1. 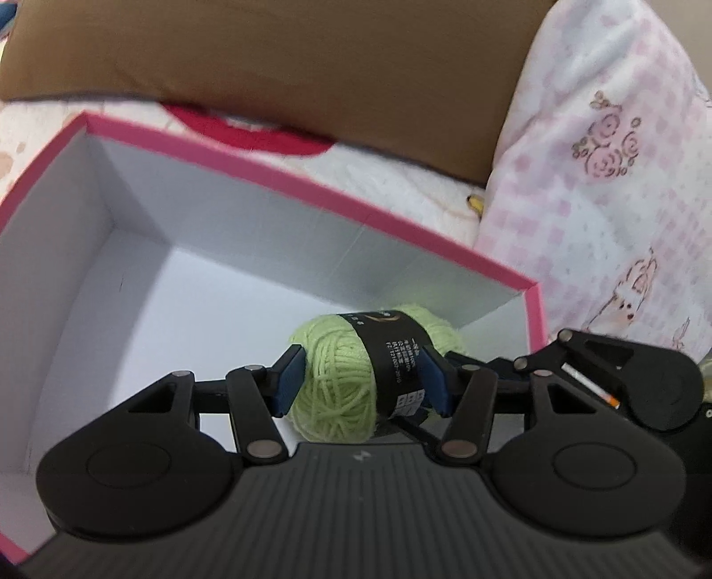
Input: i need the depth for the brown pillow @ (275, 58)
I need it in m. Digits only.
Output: 0.222
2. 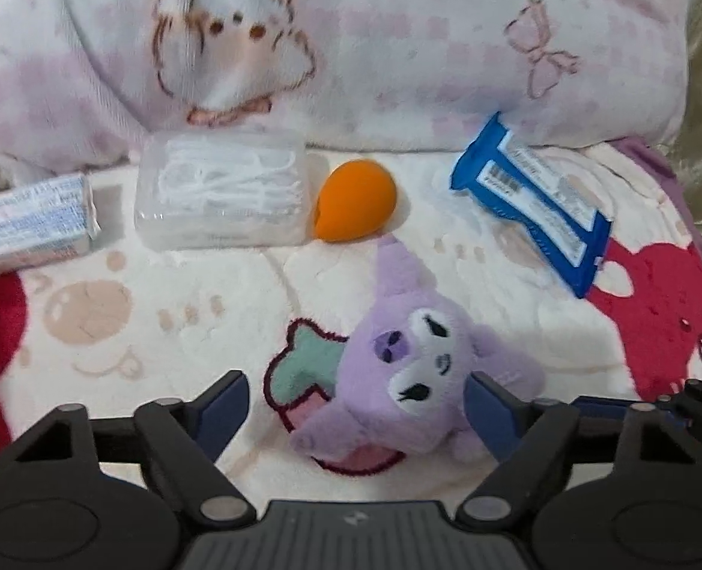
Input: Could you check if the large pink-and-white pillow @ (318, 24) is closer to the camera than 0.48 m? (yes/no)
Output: yes
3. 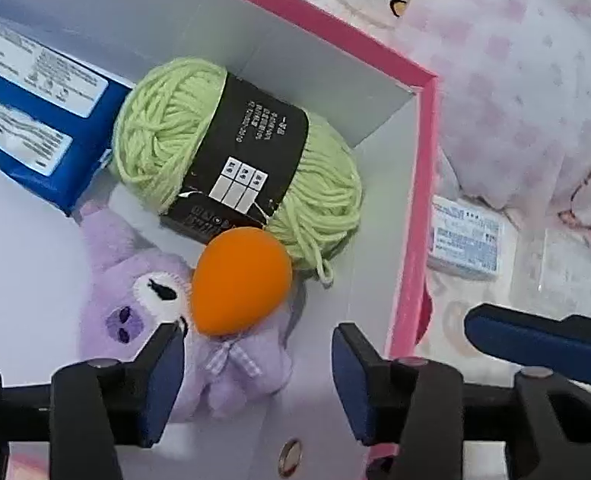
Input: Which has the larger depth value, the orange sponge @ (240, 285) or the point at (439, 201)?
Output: point at (439, 201)
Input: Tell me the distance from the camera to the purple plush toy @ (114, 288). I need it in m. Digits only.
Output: 0.229
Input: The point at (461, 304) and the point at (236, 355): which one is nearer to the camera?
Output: point at (236, 355)
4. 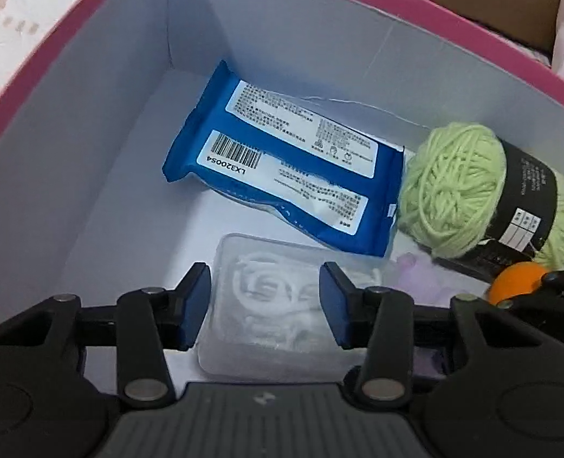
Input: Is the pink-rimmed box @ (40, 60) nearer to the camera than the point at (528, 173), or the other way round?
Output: pink-rimmed box @ (40, 60)
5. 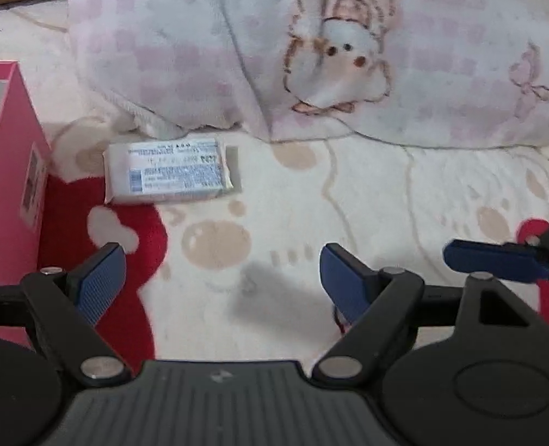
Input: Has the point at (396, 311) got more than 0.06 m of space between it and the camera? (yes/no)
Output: yes
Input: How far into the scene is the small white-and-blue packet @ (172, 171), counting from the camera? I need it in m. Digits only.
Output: 0.274
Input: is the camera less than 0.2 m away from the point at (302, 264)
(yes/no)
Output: no
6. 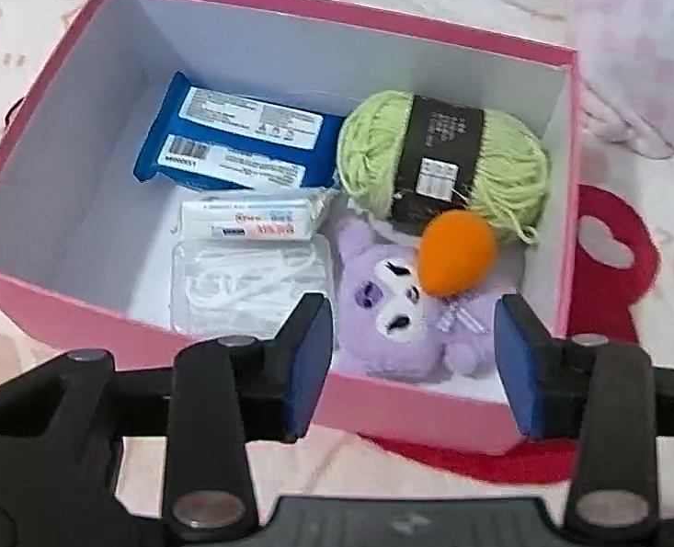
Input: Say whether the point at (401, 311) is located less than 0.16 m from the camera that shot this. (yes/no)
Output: no
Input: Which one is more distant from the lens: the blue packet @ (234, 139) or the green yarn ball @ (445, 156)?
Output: blue packet
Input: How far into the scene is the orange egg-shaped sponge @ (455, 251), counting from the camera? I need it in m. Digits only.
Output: 0.352
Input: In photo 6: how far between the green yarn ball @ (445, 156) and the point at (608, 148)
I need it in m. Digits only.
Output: 0.156
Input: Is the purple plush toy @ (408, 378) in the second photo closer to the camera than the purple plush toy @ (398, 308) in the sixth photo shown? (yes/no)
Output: yes
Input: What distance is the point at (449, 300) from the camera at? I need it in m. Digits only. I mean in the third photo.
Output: 0.357
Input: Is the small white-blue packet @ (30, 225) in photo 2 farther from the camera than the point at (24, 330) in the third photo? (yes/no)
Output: no
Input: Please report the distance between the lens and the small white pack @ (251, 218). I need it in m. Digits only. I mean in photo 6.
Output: 0.371
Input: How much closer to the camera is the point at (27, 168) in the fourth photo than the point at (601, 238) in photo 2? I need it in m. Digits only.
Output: 0.169
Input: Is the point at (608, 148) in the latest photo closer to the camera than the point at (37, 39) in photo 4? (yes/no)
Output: no
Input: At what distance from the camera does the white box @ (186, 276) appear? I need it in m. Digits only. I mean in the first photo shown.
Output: 0.207
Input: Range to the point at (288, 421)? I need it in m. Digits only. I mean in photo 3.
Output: 0.251
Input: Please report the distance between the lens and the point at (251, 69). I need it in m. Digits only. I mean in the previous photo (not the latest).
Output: 0.269
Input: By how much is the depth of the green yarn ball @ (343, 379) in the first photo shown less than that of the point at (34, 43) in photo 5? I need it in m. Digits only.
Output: 0.146
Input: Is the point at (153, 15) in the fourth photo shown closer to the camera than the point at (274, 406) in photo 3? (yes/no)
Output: yes
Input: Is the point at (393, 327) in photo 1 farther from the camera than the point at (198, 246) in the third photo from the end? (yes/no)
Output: no
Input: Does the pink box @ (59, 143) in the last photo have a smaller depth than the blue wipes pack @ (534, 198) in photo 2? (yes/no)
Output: no
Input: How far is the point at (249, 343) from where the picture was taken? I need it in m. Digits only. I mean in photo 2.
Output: 0.209
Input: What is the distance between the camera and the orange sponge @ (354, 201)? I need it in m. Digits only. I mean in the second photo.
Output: 0.232
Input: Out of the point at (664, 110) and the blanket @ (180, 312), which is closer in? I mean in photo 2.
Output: blanket @ (180, 312)
